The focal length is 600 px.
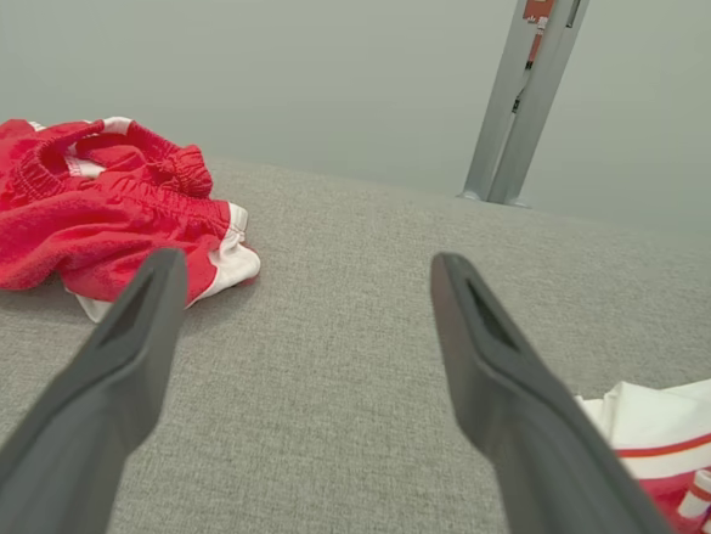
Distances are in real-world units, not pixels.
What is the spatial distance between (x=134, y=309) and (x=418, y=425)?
0.196 metres

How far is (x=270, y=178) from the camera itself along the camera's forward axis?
1.506 ft

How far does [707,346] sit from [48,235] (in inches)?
14.17

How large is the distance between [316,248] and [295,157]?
0.441m

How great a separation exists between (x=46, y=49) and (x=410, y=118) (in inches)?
18.65

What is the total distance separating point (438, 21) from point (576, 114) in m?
0.211

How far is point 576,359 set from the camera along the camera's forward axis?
1.052 ft

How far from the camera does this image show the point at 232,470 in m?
0.230

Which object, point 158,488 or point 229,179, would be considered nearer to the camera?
point 158,488

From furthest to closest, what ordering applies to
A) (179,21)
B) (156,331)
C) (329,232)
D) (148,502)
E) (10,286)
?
(179,21) > (329,232) > (10,286) > (148,502) > (156,331)

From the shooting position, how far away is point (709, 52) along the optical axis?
0.715m

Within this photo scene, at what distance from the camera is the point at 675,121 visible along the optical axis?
29.87 inches

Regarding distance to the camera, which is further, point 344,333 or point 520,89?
point 520,89

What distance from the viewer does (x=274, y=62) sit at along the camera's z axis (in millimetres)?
719

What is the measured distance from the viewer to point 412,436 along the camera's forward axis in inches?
10.20

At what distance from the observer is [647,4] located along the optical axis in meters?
0.689

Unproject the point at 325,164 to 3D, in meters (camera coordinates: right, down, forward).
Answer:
(-0.041, -0.137, 0.789)

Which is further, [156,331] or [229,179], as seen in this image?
[229,179]

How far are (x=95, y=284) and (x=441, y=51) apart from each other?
568 millimetres

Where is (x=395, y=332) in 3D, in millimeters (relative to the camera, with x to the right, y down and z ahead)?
(20, 34, 312)

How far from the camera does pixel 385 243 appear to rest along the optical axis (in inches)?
15.24

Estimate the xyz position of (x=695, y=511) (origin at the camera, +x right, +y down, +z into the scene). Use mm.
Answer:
(120, 86, 224)

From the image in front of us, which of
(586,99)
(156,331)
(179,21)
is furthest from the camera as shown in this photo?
(586,99)
